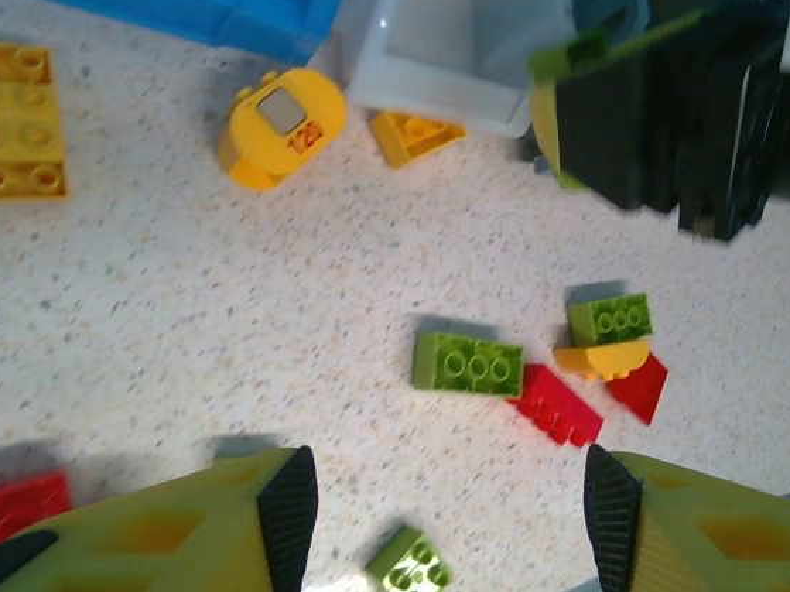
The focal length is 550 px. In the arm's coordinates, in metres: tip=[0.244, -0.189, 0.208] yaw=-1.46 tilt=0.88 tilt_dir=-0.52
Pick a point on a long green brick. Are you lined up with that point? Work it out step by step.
Long green brick: pixel (468, 362)
Going straight down, the gripper lands at: (204, 419)
Gap right in the image ≈ 0.133 m
Gap up in the image ≈ 0.029 m
Image right, in the arm's axes = (cos(yaw), sin(yaw)) = (cos(-1.46), sin(-1.46)) = (0.111, -0.994)
Image up, in the arm's axes = (-sin(yaw), cos(yaw)) = (0.994, 0.111)
Move = gap right * image right + gap up * image up = 0.133 * (0.111, -0.994) + 0.029 * (0.994, 0.111) = (0.044, -0.129) m
New position = tip + move = (0.244, -0.189) + (0.044, -0.129) = (0.288, -0.318) m
Length of the move = sqrt(0.044^2 + (-0.129)^2) = 0.136 m
Lined up (within 0.02 m)? 0.136 >= 0.02, so no
